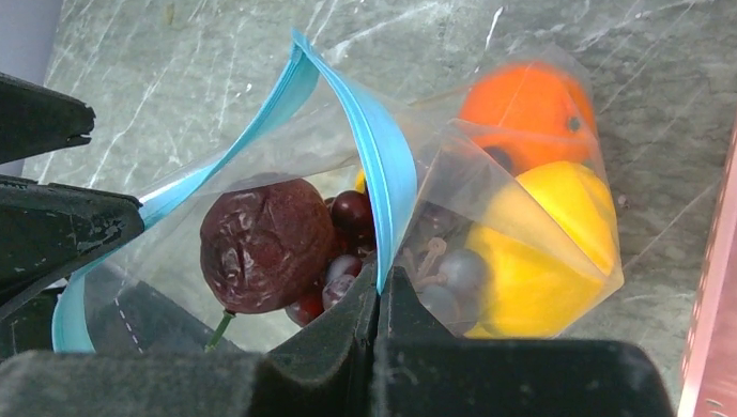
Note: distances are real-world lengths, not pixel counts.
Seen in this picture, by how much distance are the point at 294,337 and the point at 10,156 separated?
144 millimetres

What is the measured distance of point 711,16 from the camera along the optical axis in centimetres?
24.4

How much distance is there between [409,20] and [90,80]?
14.92 inches

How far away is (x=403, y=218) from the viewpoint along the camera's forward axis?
0.12 metres

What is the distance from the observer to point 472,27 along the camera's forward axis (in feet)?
1.03

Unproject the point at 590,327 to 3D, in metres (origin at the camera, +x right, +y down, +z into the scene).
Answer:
(0.134, 0.072, 0.268)

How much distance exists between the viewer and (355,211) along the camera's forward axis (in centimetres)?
21.6

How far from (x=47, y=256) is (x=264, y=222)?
0.08 meters

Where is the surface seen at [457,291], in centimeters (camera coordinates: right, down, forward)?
(3.7, 3.5, 19.1)

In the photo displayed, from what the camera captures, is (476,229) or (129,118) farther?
(129,118)

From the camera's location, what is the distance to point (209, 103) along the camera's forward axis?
0.43 m

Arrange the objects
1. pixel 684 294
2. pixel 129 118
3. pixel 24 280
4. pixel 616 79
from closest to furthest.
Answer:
pixel 24 280 < pixel 684 294 < pixel 616 79 < pixel 129 118

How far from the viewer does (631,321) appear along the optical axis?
25.7cm

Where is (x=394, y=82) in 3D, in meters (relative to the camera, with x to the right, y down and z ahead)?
(0.019, -0.092, 0.340)

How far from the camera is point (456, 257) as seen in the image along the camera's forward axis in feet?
0.63

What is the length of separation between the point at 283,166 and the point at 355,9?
217 millimetres

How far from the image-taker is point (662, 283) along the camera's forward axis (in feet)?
0.82

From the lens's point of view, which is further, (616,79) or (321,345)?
(616,79)

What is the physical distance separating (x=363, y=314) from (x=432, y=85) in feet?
0.84

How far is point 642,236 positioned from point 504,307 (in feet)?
0.40

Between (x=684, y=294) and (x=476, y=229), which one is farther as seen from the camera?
(x=684, y=294)

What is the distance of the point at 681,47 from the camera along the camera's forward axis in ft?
0.82

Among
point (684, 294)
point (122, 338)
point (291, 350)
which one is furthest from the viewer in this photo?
point (122, 338)
